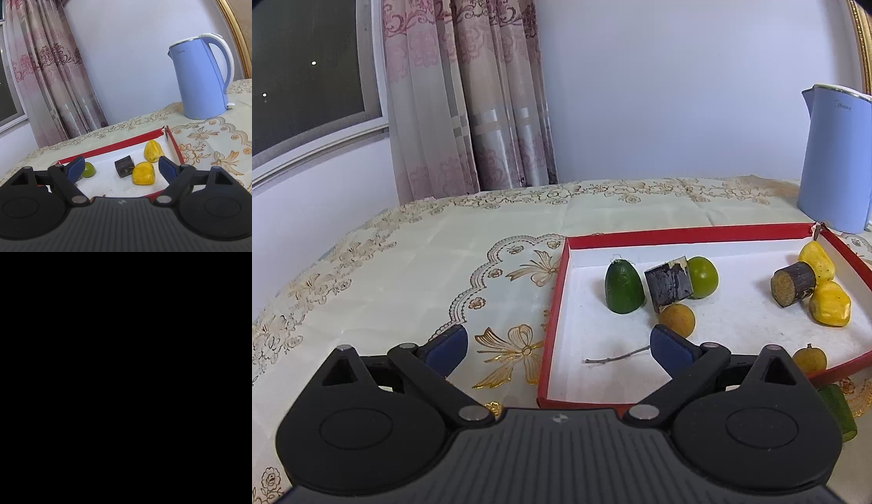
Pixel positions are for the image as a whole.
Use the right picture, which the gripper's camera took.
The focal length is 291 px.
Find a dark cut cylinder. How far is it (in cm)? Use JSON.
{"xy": [792, 284], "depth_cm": 18.6}
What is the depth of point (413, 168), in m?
0.76
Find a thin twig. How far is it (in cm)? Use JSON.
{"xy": [625, 355], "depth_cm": 19.4}
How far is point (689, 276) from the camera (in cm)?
20.7
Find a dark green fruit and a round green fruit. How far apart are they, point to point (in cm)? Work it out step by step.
Dark green fruit: pixel (623, 287), depth ≈ 22.4 cm
Round green fruit: pixel (703, 276), depth ≈ 21.9 cm
Gap across the image ≈ 6.9 cm
Depth gap = 22.4 - 21.9 = 0.5 cm
Total distance = √(gap across the image² + depth gap²) = √(6.9² + 0.5²) = 6.9 cm
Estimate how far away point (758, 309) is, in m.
0.21
